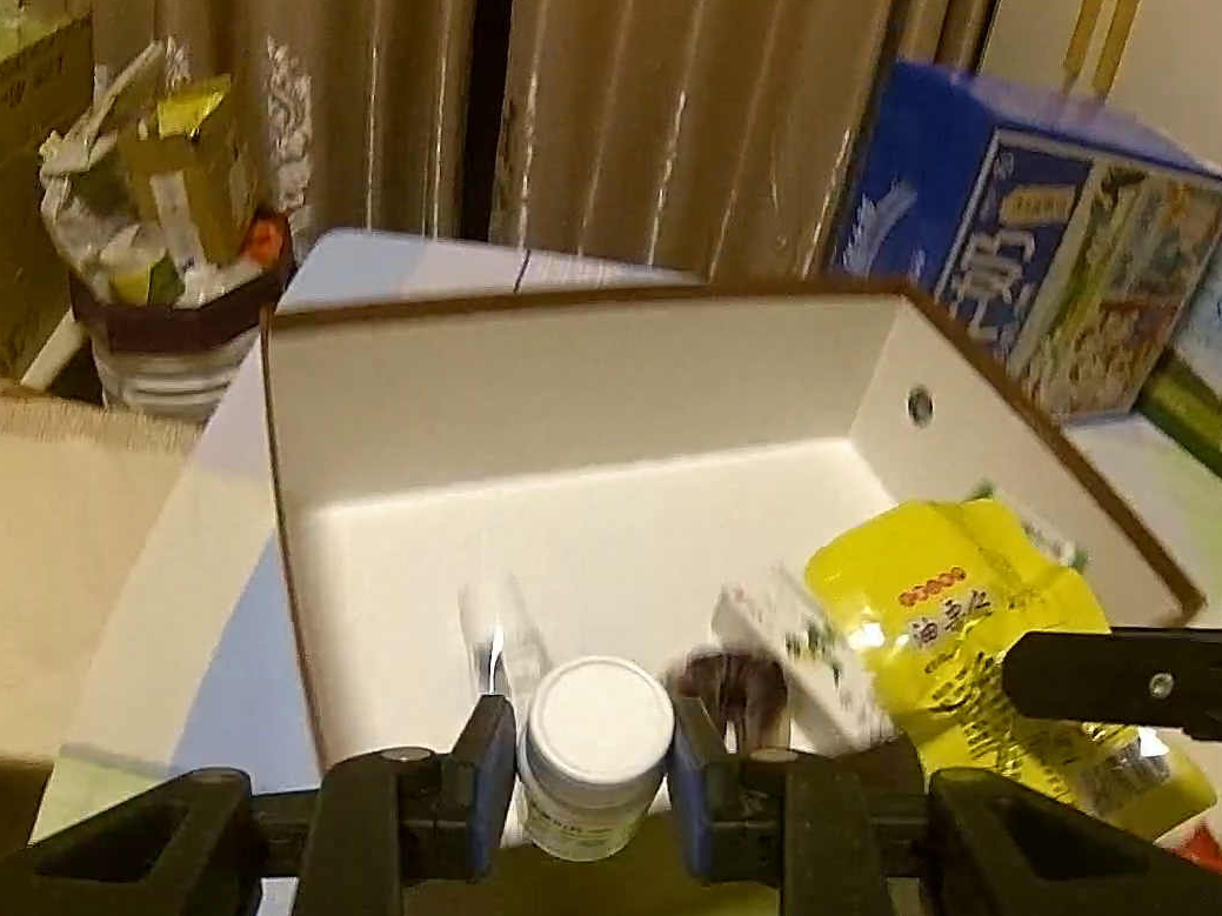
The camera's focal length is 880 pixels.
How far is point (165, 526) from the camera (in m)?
0.40
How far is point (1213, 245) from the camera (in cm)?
50.7
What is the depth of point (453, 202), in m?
1.51
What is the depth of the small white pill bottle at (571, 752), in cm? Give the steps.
True size ≈ 2.2 cm
Edge pixels: (519, 739), (663, 777)
Apparent size = √((663 − 519)² + (777 − 739)²) = 149 px
Distance = focal length × true size ÷ apparent size = 880 × 2.2 ÷ 149 = 13.0 cm
